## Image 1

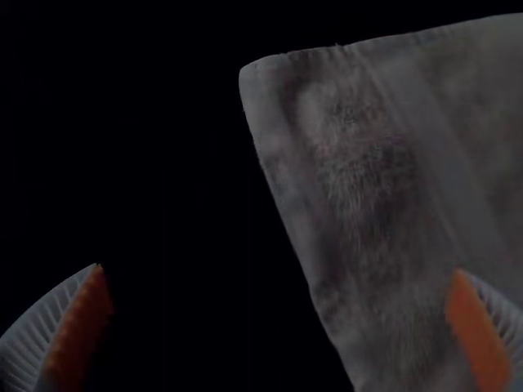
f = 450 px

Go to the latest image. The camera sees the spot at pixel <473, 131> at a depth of 198 mm.
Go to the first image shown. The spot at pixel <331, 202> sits 179 mm from the camera.
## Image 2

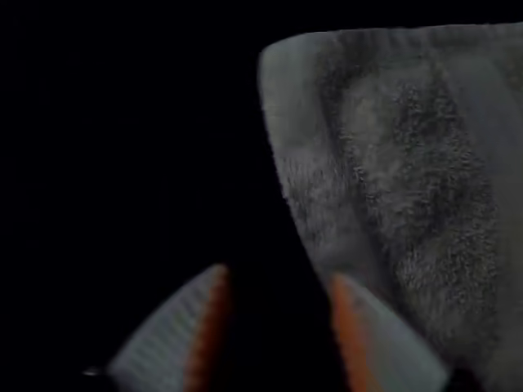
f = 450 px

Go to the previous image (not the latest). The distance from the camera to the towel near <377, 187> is 183 mm.
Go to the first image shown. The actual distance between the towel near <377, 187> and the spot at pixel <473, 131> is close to 63 mm.
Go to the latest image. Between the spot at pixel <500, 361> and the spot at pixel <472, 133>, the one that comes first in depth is the spot at pixel <500, 361>.
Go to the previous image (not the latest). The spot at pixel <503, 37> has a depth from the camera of 220 mm.
